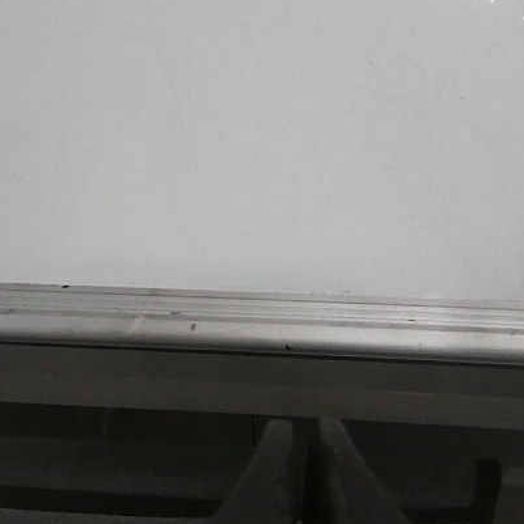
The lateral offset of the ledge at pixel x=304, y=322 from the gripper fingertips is 2 millimetres right.
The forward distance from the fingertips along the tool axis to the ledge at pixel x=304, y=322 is 109 millimetres.
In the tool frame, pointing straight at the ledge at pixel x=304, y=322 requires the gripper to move down.
